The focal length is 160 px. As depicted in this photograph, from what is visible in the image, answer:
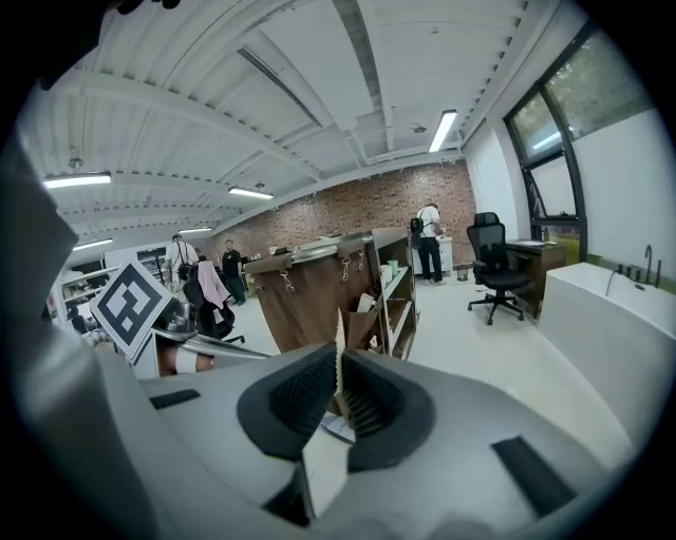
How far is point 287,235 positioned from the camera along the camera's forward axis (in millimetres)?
4462

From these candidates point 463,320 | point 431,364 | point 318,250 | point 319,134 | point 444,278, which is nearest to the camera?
point 318,250

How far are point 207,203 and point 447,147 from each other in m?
5.84

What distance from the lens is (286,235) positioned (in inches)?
176.40

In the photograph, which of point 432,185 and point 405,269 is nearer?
point 405,269

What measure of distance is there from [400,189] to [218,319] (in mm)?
3834

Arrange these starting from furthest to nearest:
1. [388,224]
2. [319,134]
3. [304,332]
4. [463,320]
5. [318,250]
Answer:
[388,224] > [319,134] > [463,320] > [304,332] > [318,250]

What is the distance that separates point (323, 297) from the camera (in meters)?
0.40

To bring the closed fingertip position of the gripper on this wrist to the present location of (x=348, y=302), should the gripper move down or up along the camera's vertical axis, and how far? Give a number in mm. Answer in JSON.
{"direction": "down", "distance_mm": 45}

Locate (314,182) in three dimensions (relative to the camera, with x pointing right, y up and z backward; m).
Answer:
(-0.645, 2.167, -3.713)

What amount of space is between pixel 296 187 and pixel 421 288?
3.78 metres

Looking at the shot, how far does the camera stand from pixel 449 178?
2.64 metres

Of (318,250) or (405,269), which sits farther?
(405,269)

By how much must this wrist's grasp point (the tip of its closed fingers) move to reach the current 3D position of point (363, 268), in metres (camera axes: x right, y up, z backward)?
(0.091, 0.053, -0.441)

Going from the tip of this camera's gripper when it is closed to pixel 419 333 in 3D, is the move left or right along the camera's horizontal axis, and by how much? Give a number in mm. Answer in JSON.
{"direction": "right", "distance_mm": 804}

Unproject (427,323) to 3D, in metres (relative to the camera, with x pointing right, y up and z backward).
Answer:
(0.946, -0.594, -1.549)

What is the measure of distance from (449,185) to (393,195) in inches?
47.56

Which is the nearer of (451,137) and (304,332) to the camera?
(304,332)

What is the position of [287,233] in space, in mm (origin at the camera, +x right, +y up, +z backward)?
(-1509, 1019, -4447)

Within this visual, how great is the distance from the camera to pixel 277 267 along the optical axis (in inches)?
15.20

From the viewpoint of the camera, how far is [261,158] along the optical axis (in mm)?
2368

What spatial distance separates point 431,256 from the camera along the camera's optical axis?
8.457 feet

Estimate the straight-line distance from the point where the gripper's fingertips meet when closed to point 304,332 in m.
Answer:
0.41

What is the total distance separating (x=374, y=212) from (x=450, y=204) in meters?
1.64

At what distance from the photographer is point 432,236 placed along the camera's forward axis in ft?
7.79

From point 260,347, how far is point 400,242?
1.92 metres

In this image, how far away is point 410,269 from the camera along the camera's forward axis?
1206mm
